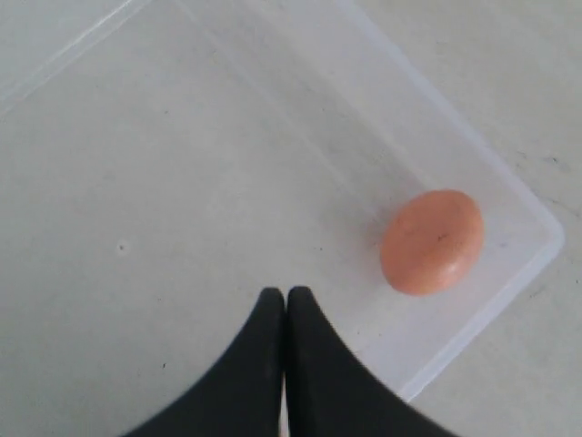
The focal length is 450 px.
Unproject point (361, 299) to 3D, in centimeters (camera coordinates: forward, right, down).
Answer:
(24.0, 3.8, 5.4)

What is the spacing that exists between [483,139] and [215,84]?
155 millimetres

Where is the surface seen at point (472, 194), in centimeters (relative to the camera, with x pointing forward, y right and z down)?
(25.3, 10.2, -0.3)

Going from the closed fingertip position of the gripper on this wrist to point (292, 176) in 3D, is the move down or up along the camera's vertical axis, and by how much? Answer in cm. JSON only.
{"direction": "up", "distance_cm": 4.5}

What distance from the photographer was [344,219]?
246 mm

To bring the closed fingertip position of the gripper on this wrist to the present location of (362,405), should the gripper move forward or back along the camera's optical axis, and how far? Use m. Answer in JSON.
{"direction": "back", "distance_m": 0.053}

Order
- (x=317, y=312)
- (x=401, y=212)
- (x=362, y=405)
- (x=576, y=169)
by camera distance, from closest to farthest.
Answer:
1. (x=362, y=405)
2. (x=317, y=312)
3. (x=401, y=212)
4. (x=576, y=169)

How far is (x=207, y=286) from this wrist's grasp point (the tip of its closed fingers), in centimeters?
12.4

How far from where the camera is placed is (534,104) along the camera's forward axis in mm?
262

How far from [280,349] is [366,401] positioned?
27mm

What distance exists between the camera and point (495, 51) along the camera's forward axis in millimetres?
266

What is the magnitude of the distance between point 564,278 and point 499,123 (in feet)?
0.30

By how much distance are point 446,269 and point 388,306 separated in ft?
0.16

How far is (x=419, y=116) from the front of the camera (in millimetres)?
258

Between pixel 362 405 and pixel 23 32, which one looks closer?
pixel 362 405

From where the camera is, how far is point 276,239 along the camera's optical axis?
242 mm

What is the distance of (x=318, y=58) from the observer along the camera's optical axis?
0.26 metres

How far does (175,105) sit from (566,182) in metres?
0.23

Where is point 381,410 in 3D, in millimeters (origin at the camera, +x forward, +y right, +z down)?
(66, 13, 31)

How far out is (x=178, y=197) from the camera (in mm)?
241

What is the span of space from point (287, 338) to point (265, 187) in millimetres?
151

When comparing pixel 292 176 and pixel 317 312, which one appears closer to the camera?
pixel 317 312

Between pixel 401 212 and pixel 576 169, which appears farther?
pixel 576 169

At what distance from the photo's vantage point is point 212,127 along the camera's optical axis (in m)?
0.25

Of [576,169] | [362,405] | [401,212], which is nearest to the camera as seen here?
[362,405]

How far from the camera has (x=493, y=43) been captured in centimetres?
26.7

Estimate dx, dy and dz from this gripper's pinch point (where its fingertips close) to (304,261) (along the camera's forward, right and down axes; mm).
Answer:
(121, 8, 1)
